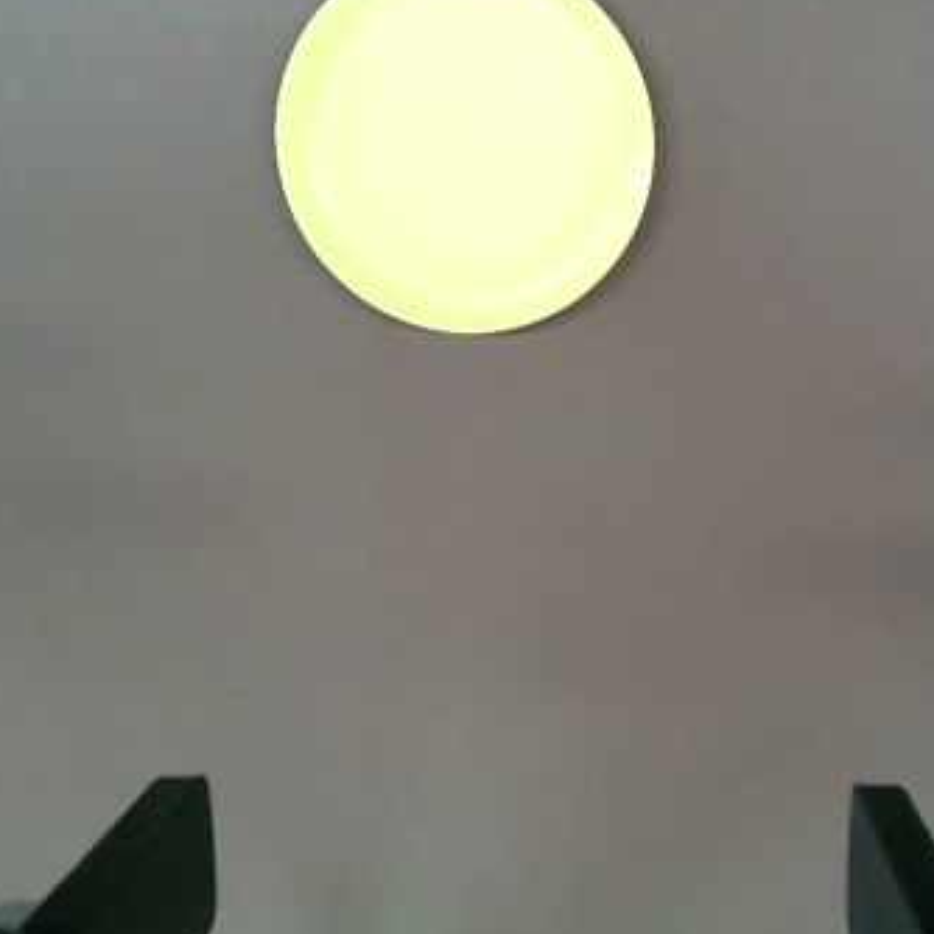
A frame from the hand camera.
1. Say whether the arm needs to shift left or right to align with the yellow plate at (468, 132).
Left.
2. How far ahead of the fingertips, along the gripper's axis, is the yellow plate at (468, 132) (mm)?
About 396 millimeters.
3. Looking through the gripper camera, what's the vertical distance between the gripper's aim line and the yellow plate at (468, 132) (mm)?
157 millimeters up.
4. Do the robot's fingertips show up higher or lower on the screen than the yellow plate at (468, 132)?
Lower.
